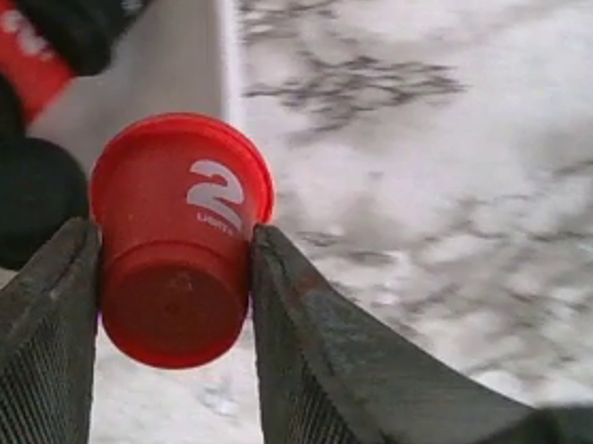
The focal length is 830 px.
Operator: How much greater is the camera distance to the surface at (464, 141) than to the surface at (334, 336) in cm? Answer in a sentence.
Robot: My estimate is 21.8 cm.
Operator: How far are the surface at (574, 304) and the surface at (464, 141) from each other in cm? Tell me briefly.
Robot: Close to 7.0 cm.
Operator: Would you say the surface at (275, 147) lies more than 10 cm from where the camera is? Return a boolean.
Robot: True
